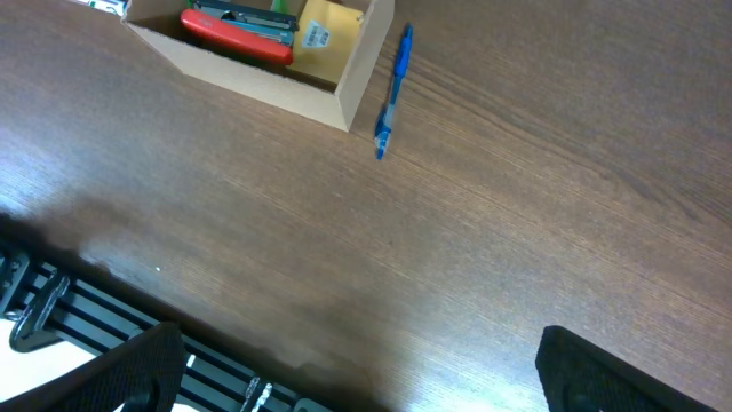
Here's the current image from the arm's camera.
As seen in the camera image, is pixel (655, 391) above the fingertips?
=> No.
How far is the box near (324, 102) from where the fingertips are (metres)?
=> I estimate 0.255 m.
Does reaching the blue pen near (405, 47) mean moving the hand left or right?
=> I'd say right.
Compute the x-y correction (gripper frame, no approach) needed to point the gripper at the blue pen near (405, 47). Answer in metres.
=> It's 0.042 m to the right and 0.060 m up.
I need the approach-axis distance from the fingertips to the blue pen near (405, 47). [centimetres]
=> The blue pen near (405, 47): 34.5 cm.
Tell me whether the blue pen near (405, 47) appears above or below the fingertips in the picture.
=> In the picture, the blue pen near (405, 47) is above the fingertips.
